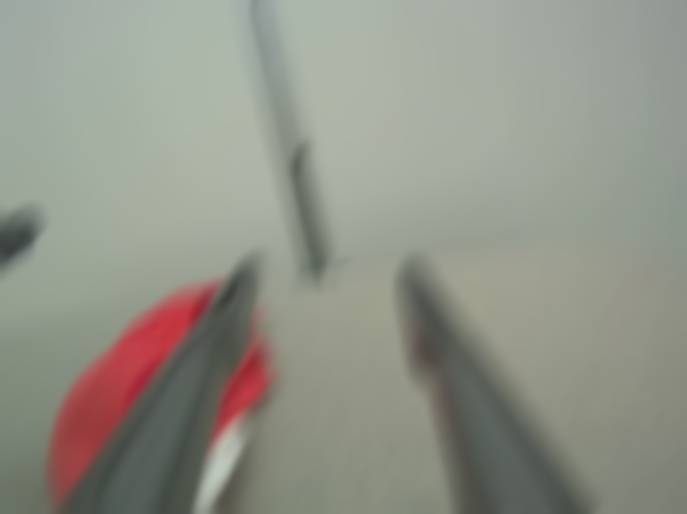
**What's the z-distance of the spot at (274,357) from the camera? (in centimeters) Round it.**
32

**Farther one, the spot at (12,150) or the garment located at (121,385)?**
spot at (12,150)

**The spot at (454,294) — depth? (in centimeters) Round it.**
37

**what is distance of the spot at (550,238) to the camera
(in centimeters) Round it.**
71

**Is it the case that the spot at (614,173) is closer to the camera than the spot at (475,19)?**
No

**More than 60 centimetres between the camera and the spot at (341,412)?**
No

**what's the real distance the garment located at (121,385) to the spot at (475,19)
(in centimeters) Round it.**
68

